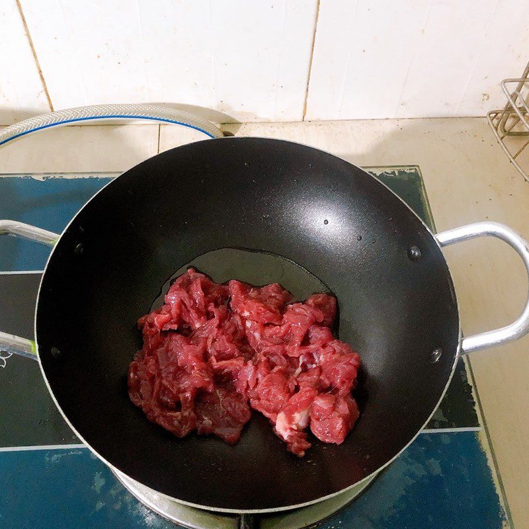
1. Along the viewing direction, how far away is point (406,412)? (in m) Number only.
0.614
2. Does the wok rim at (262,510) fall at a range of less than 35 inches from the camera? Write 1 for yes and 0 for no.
1
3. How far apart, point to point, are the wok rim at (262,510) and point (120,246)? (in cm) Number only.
28.7
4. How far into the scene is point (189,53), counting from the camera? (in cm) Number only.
79.3
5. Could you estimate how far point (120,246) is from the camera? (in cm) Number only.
71.2
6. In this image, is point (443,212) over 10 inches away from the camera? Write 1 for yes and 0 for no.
1
